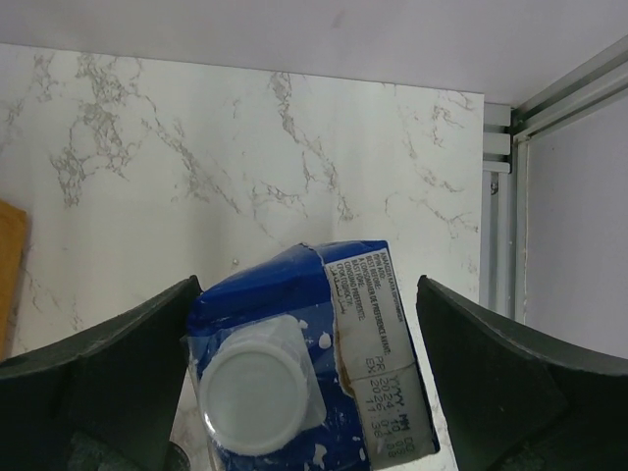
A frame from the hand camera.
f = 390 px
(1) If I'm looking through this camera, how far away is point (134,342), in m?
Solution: 0.096 m
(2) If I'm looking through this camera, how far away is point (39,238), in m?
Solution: 0.320 m
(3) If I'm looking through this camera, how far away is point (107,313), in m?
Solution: 0.321 m
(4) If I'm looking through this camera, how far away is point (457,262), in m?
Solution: 0.354 m
